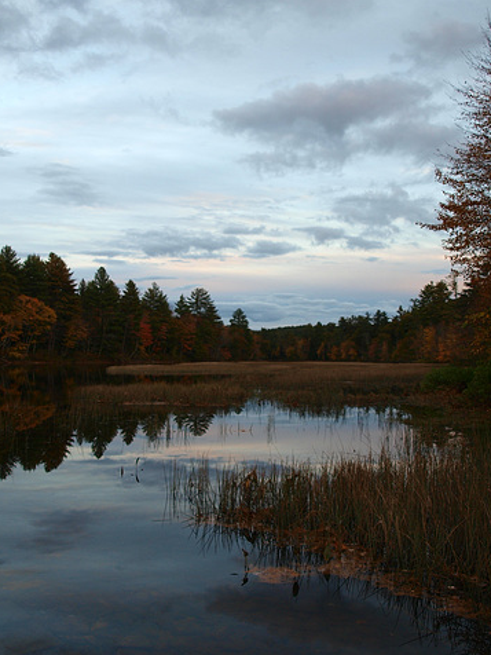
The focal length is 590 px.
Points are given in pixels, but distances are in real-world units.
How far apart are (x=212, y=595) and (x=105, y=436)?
516 inches

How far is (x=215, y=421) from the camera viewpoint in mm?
23301

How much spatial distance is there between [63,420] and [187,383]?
1794 centimetres

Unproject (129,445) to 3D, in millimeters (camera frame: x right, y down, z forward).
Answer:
(-3470, 3535, 17821)

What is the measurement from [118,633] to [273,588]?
6.70ft

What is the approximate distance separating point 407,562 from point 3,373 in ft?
186

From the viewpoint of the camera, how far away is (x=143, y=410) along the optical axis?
1043 inches

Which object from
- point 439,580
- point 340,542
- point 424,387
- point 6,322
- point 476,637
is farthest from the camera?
point 6,322

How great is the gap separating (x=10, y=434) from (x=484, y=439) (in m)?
14.9

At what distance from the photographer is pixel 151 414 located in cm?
2504

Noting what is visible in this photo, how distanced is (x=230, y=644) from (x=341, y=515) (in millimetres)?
3669

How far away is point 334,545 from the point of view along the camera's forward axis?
8.39m

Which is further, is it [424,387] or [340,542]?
[424,387]

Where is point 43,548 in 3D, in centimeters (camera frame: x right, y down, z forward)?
(-291, 317, 857)

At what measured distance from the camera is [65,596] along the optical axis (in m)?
6.80

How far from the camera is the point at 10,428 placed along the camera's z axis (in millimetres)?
20480

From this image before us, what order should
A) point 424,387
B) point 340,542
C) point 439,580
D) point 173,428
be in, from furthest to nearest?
point 424,387, point 173,428, point 340,542, point 439,580

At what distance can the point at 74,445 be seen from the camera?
1768 centimetres

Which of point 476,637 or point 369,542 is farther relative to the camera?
point 369,542

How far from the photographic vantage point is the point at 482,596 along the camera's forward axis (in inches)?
259

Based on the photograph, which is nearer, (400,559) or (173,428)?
(400,559)

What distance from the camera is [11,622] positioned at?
6.11 m

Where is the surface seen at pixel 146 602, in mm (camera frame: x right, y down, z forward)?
(-1116, 3095, 6716)
